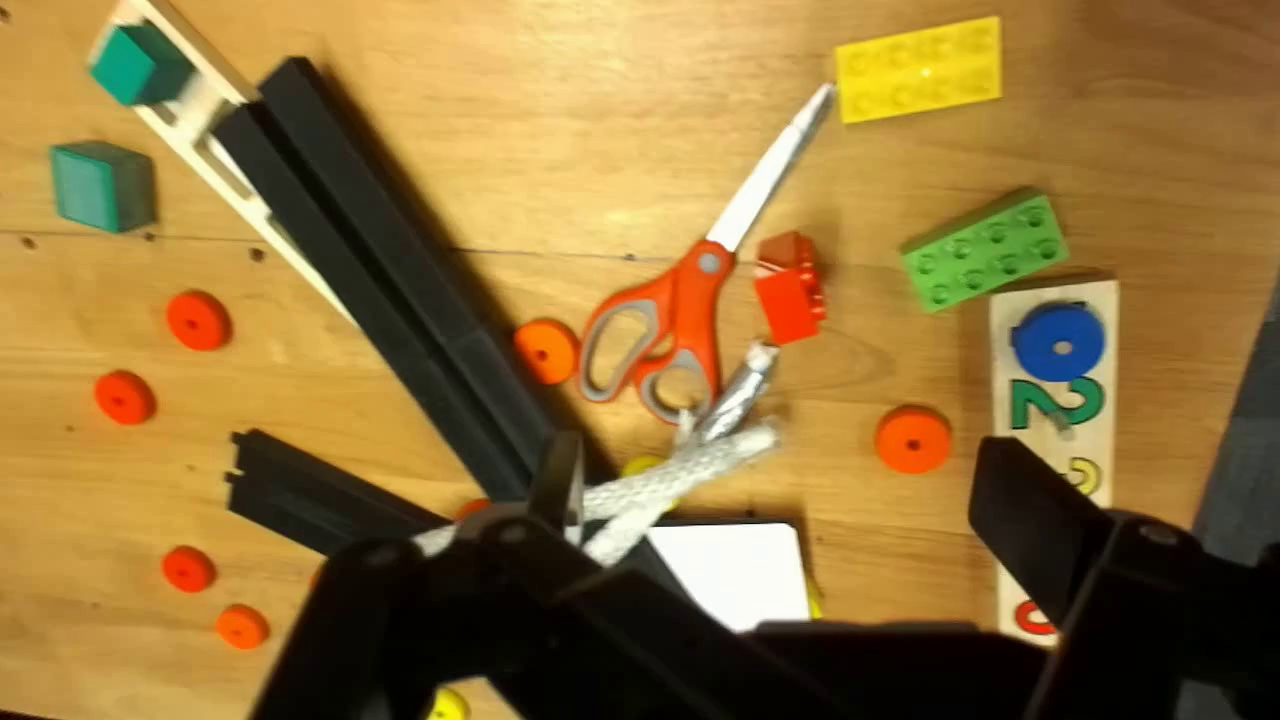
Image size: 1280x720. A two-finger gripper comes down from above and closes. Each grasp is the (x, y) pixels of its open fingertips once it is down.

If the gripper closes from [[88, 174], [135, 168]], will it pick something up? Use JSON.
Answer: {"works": false, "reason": "too_narrow"}

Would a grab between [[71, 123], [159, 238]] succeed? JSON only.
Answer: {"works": true}

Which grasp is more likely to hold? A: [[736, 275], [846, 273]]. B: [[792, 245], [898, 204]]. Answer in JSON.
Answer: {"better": "A", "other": "finger_hits_object"}

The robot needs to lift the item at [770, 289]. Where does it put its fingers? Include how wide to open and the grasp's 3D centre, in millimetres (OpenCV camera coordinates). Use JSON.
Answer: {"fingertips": [[745, 302], [842, 262]], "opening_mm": 48, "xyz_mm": [69, -38, 341]}

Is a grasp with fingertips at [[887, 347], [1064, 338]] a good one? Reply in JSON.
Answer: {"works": false, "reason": "misses"}

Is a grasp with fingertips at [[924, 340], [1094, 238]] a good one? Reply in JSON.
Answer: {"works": false, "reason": "slips"}

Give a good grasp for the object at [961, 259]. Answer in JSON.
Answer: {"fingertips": [[955, 196], [997, 297]]}

